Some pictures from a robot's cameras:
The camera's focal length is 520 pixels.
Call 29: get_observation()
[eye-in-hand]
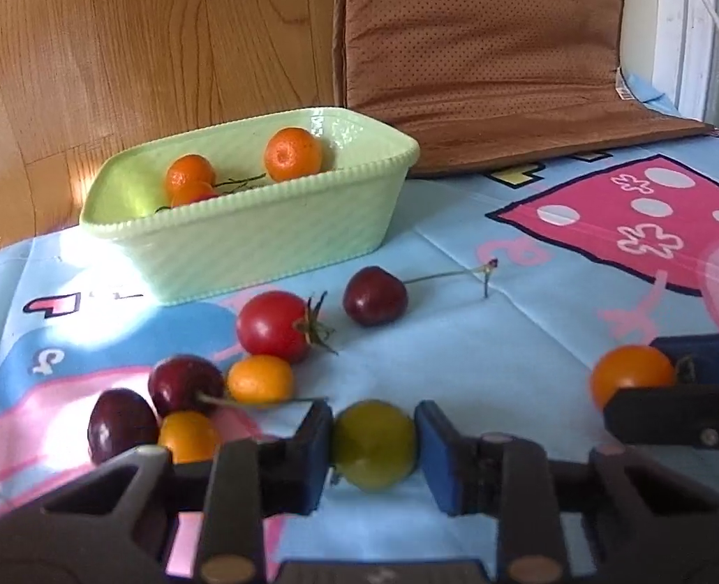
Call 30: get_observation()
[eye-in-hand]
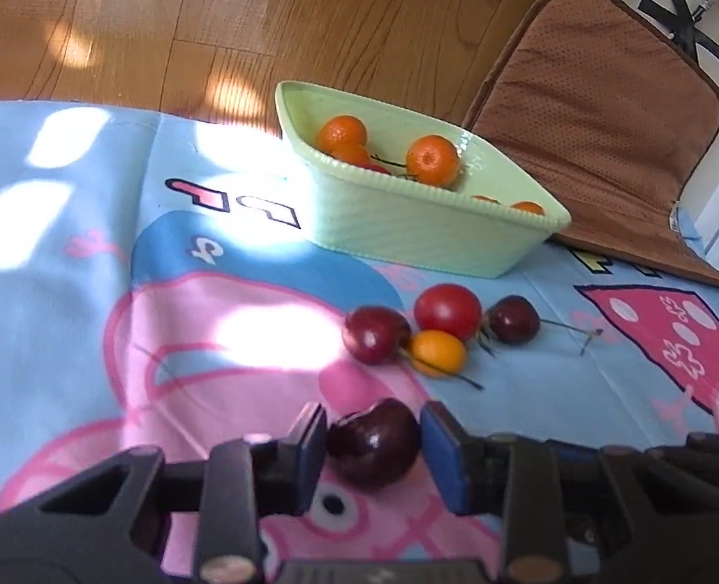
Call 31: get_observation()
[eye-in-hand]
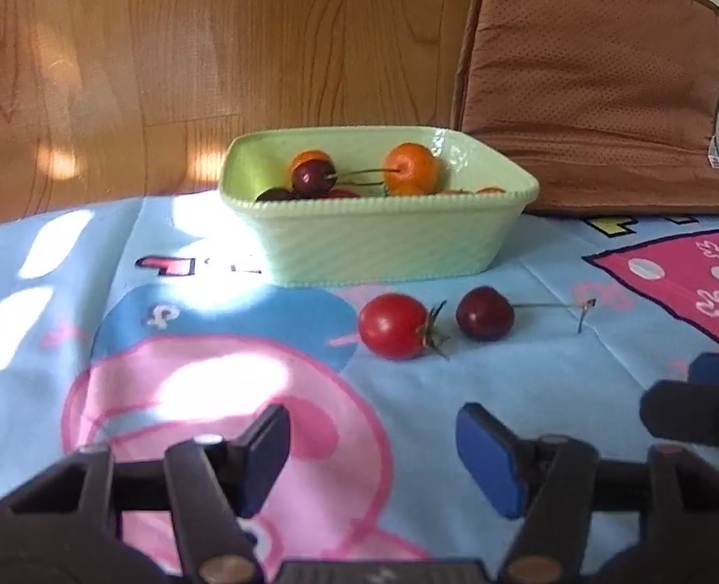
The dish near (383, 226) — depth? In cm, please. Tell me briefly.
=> Approximately 25.2 cm.
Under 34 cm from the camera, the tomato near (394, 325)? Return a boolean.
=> true
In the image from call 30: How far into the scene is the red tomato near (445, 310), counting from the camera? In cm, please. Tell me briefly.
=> It's 22.7 cm away.
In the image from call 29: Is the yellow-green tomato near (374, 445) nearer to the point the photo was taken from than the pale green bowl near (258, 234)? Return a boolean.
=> true
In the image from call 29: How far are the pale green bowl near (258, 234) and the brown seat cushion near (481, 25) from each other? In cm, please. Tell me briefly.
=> About 36.0 cm, straight-line.
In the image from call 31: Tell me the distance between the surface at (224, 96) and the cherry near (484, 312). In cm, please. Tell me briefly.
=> The distance is about 31.1 cm.
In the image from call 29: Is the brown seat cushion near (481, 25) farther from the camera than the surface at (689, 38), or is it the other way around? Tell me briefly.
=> The surface at (689, 38) is the farther one.
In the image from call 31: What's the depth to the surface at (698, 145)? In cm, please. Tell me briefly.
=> Somewhere near 53.3 cm.
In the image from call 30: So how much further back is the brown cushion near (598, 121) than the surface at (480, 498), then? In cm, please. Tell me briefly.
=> by 40.4 cm
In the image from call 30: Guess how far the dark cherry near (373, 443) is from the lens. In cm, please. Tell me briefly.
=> It's roughly 14.1 cm from the lens.
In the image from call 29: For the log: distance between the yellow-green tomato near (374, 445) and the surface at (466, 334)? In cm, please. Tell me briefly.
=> My estimate is 8.6 cm.
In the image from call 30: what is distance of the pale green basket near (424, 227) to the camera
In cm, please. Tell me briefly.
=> The camera is 26.7 cm from the pale green basket near (424, 227).
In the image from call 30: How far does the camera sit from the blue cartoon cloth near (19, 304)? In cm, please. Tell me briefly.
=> Roughly 16.8 cm.
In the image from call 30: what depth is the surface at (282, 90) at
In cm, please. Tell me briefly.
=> About 34.0 cm.
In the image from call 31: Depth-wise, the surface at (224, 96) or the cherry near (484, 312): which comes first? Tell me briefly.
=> That's the cherry near (484, 312).
